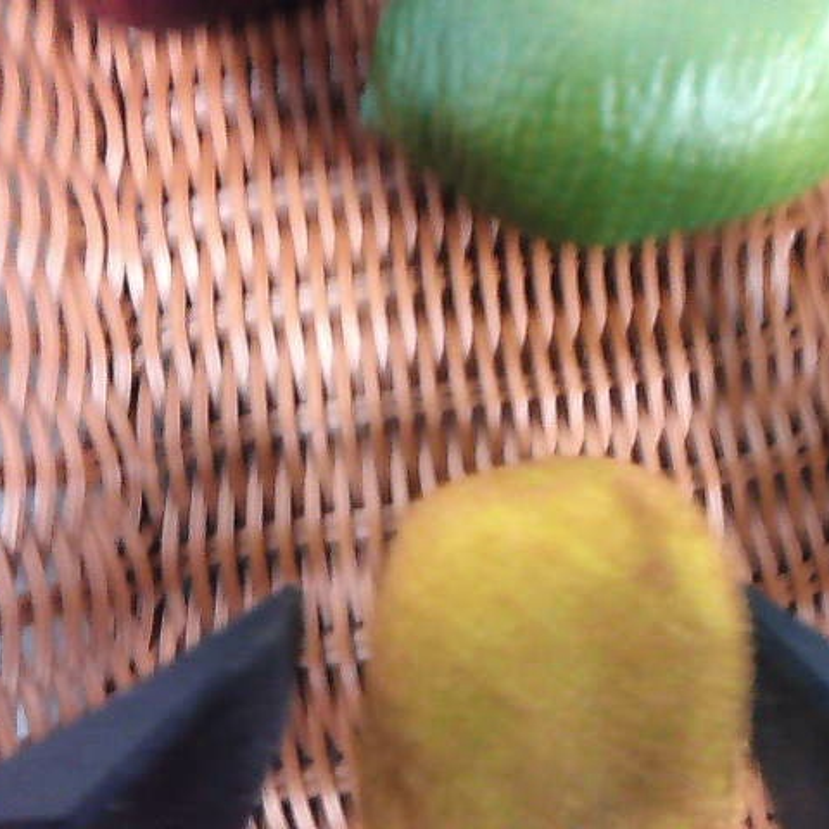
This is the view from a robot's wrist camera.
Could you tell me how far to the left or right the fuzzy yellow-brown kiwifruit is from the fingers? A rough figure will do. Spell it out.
Four millimetres to the right

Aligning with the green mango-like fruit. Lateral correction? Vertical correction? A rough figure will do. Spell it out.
Sixteen millimetres to the right / seventy-three millimetres up

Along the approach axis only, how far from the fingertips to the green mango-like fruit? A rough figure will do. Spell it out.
Ten millimetres

